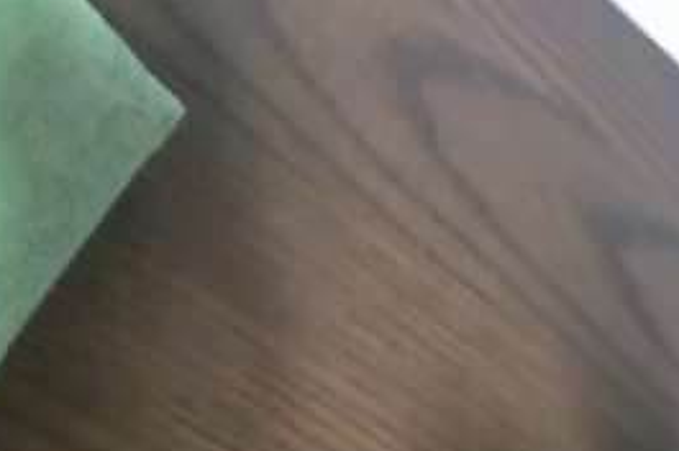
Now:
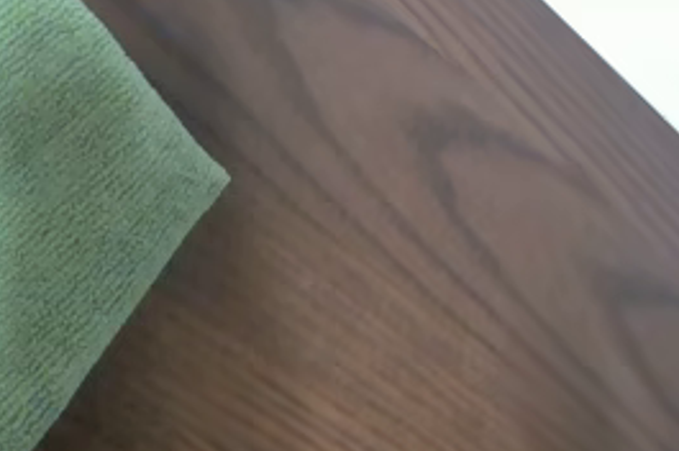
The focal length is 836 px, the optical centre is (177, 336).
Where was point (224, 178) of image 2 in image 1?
[178, 109]
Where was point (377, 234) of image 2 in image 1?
[352, 172]
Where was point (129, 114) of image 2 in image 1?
[67, 36]
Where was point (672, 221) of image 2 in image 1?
[670, 156]
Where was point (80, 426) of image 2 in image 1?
[28, 382]
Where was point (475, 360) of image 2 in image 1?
[460, 305]
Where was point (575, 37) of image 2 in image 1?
out of view
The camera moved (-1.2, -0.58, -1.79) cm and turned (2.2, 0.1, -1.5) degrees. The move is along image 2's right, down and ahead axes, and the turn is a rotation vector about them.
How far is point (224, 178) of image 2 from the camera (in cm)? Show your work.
Same point in image 1: (178, 109)
Lens distortion: small
Without the rotation = (178, 109) rotated by (-2.2, -0.1, 1.5) degrees = (182, 143)
Parallax in x = 182 − 224 = -42 px
Pixels from centre = 182 − 177 = 5 px
Depth = (focal length × move right − pixels from centre × move ahead) / parallax = (836 × (-1.2) − 5 × (-1.79)) / (-42) = (-1003.2 − (-8.95)) / (-42) = -994.25 / (-42) = 23.7 cm
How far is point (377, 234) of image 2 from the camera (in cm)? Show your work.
Same point in image 1: (352, 172)
Lens distortion: small
Without the rotation = (352, 172) rotated by (-2.2, -0.1, 1.5) degrees = (353, 210)
Parallax in x = 353 − 377 = -24 px
Pixels from centre = 353 − 177 = 176 px
Depth = (focal length × move right − pixels from centre × move ahead) / parallax = (836 × (-1.2) − 176 × (-1.79)) / (-24) = (-1003.2 − (-315.04)) / (-24) = -688.16 / (-24) = 28.7 cm
